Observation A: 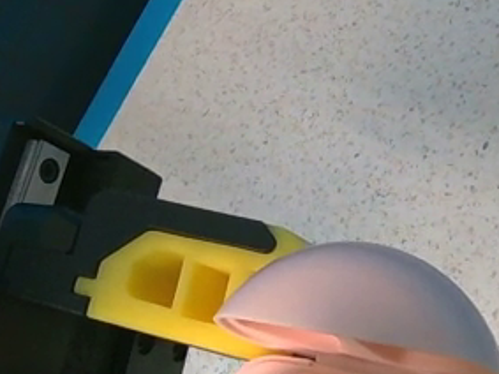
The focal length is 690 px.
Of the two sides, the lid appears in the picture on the right.
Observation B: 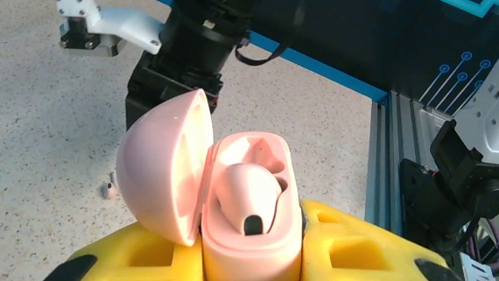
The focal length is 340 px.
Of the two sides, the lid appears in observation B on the left.
